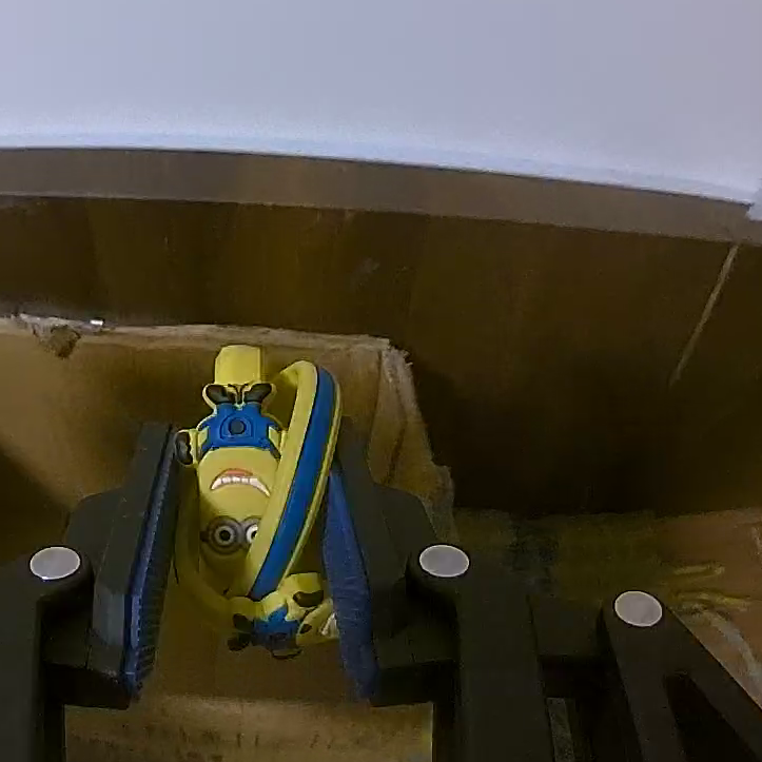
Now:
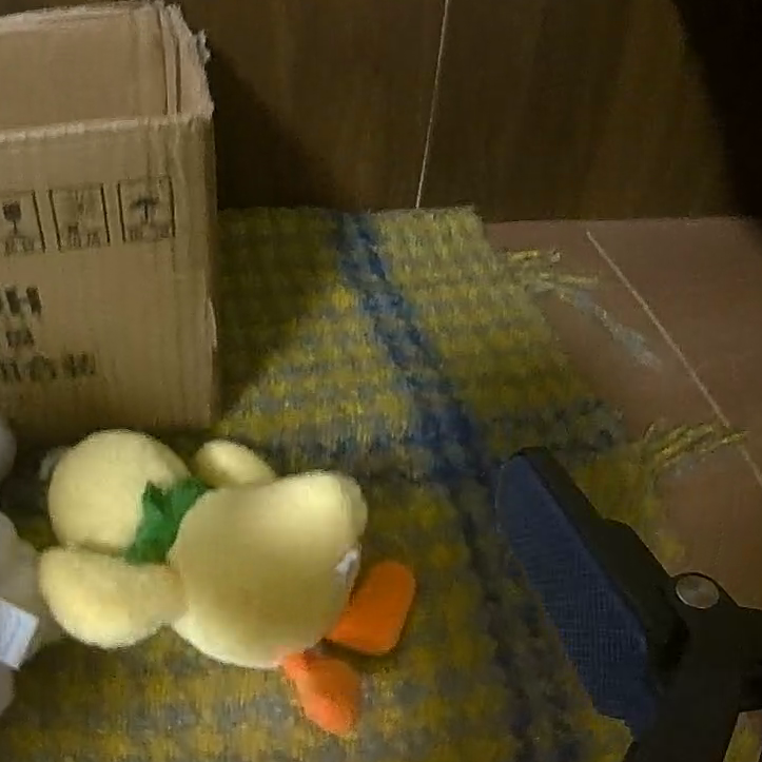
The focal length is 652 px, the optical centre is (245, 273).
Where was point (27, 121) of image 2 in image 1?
hidden
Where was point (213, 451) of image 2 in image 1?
out of view
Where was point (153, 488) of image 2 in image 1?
out of view
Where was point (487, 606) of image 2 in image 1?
out of view
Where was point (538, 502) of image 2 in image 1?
on the gripper
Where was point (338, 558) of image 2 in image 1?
out of view
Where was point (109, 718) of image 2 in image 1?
out of view
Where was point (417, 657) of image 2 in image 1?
out of view
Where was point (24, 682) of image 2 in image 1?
out of view
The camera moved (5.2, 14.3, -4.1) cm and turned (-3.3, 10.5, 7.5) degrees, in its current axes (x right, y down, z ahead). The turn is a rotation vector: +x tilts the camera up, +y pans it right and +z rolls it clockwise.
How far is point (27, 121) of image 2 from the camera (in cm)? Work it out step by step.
Match in image 1: hidden, so can't triangulate
Depth by eye ≈ 32.7 cm
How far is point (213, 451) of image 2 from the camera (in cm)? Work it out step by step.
Match in image 1: out of view, so can't triangulate
Depth by eye ≈ 25.3 cm
